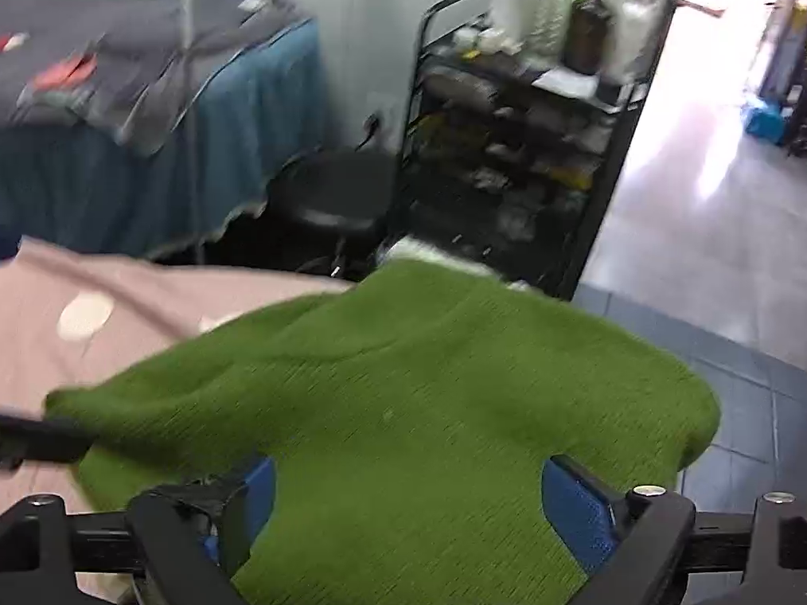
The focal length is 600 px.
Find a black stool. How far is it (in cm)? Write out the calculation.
Position in the image: (337, 193)
Edges: (267, 201), (387, 217)
Size in the image = √((387 − 267)² + (217 − 201)²) = 121 px
Physical size ≈ 23.7 cm
Distance = focal length × physical size / size in the image = 600 × 23.7 / 121 = 117.5 cm
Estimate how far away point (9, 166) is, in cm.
97.4
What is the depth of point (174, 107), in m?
0.865
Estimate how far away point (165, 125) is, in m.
0.873
